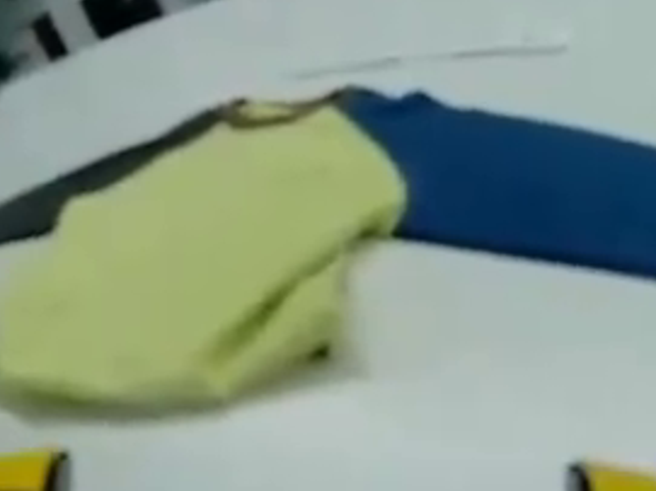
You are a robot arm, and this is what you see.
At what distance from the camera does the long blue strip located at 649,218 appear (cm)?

23.9 cm, roughly.

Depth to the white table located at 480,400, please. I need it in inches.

About 8.0 in.

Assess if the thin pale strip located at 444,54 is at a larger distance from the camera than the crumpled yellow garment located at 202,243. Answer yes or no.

Yes.

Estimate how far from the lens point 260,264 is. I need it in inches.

It's about 11.8 in away.

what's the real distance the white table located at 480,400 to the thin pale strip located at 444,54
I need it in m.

0.365 m or so.

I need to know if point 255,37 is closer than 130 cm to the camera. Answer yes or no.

Yes.

